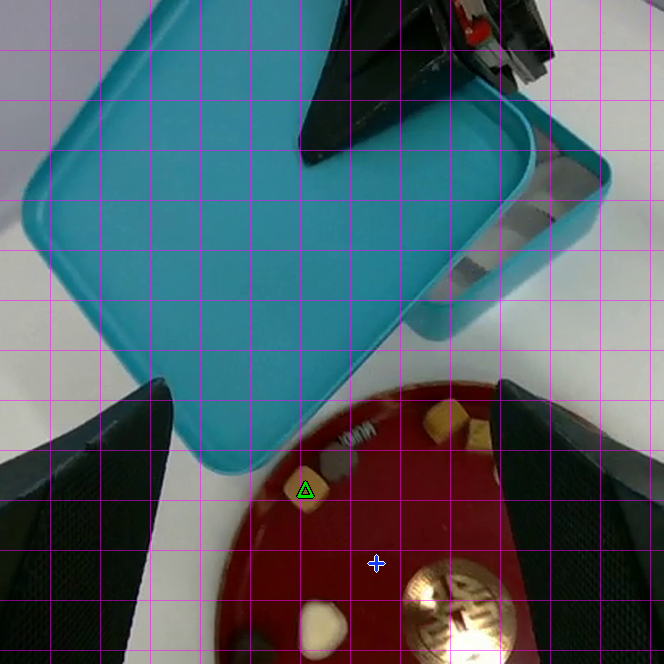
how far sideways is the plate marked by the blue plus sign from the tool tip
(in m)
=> right by 0.025 metres
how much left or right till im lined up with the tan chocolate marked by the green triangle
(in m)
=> left by 0.022 metres
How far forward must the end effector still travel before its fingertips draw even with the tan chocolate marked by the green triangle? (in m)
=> 0.107 metres
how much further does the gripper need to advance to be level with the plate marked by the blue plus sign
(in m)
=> 0.063 metres
